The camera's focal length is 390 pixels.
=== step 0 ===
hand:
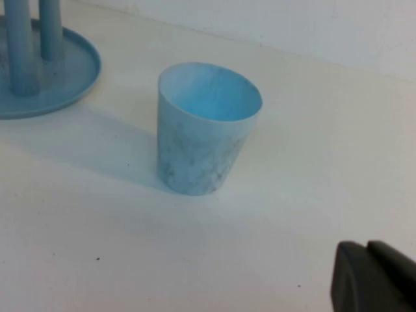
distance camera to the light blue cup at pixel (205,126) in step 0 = 25.9 cm
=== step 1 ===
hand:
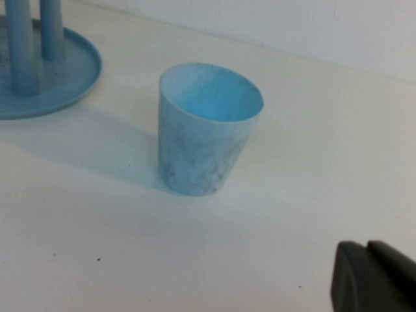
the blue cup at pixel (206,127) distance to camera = 25.9 cm
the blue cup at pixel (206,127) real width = 6.9 cm
